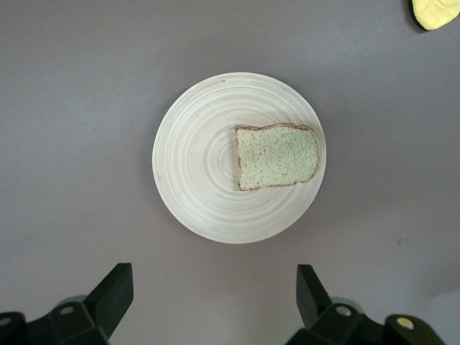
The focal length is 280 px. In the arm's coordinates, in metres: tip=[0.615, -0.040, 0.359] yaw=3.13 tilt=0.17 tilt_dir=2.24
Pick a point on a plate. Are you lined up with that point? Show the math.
Plate: pixel (202, 165)
Spot straight below the gripper: (205, 168)
Gap right in the picture ≈ -0.006 m
Gap up in the picture ≈ 0.006 m
Picture right, in the arm's axes = (cos(yaw), sin(yaw)) = (cos(3.13), sin(3.13)) = (-1.000, 0.012)
Picture up, in the arm's axes = (-sin(yaw), cos(yaw)) = (-0.012, -1.000)
Move = gap right * picture right + gap up * picture up = -0.006 * (-1.000, 0.012) + 0.006 * (-0.012, -1.000) = (0.006, -0.006) m
Goal = tip + move = (0.615, -0.040) + (0.006, -0.006) = (0.621, -0.046) m
Distance to move = sqrt(0.006^2 + (-0.006)^2) = 0.008 m
Lined up (within 0.02 m)? 0.008 < 0.02, so yes
